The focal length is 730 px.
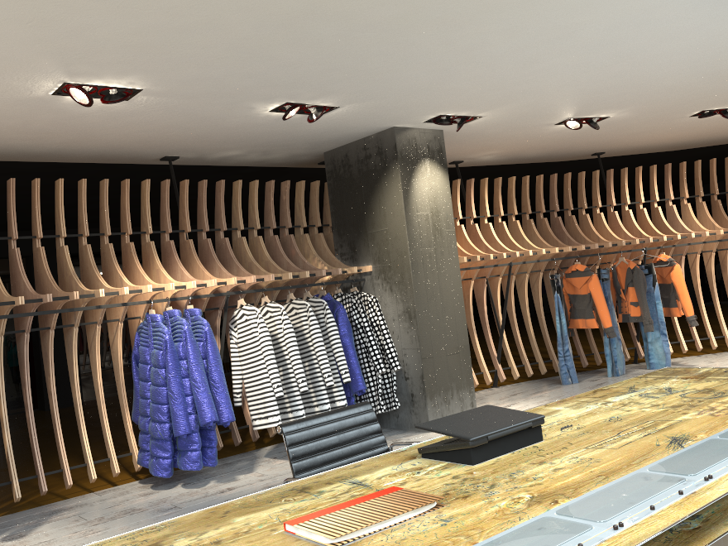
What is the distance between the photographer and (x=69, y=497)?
582 centimetres

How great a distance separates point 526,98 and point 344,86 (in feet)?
5.94

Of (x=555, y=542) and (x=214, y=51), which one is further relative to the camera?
(x=214, y=51)

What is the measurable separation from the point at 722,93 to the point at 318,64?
4.27m

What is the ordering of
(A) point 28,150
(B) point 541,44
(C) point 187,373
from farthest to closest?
(A) point 28,150 > (C) point 187,373 > (B) point 541,44

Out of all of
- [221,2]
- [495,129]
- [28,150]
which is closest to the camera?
[221,2]

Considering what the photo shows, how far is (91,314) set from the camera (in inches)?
241

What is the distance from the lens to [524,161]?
9.69m

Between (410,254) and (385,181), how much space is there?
74 cm

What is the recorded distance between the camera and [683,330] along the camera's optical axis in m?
12.8

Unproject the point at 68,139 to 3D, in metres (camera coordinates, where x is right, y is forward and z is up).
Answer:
(-2.34, 5.81, 1.06)

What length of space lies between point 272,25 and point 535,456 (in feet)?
8.69

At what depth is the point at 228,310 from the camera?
6961 mm

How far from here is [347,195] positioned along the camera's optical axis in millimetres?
7255

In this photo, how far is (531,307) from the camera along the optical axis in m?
22.2

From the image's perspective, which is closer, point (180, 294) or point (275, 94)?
point (275, 94)

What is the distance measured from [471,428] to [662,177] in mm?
13833

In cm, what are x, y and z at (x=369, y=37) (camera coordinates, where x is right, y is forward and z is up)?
(3, 421, 137)

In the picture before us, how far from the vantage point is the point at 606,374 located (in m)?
8.74

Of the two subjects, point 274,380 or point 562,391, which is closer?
point 274,380

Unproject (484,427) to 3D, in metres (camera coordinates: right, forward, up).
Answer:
(0.39, 2.38, -0.50)

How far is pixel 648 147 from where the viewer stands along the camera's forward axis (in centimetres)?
967

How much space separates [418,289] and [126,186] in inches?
106
